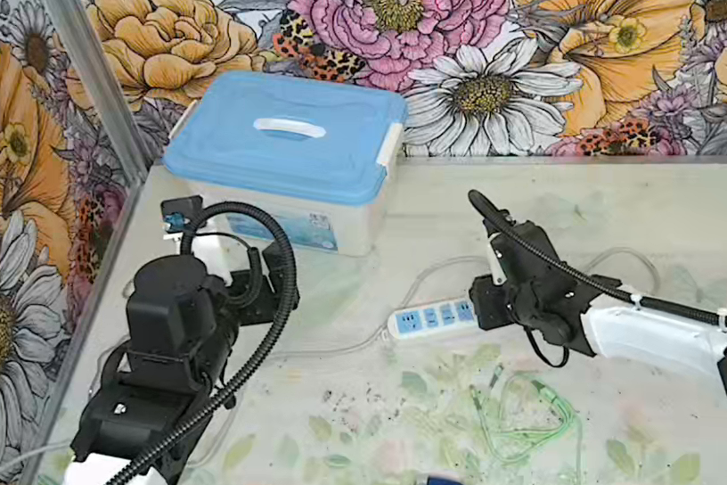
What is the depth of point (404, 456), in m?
0.895
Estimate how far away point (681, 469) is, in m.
0.883
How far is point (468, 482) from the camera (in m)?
0.870
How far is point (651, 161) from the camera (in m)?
1.285
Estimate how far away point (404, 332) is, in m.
0.989
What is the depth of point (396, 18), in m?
1.063
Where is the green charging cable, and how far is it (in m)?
(578, 423), 0.927 m
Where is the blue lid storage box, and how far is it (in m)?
(311, 153), 1.010 m
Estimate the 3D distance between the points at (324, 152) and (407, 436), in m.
0.423
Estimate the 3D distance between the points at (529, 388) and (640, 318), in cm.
35.8
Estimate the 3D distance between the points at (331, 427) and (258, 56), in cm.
60.5
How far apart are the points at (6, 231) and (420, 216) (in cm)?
60.0
